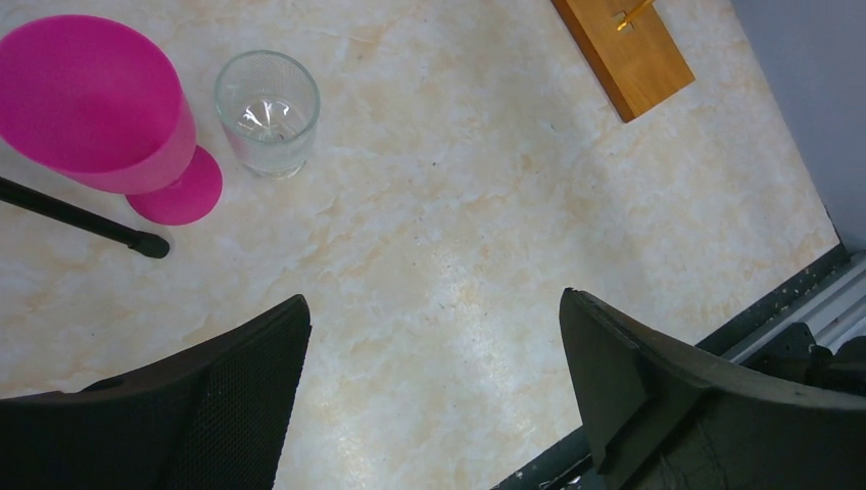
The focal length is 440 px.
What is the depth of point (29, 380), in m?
0.32
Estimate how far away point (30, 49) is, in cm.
21.8
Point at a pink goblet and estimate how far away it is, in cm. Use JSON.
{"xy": [97, 121], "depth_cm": 25.6}
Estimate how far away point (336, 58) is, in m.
0.43
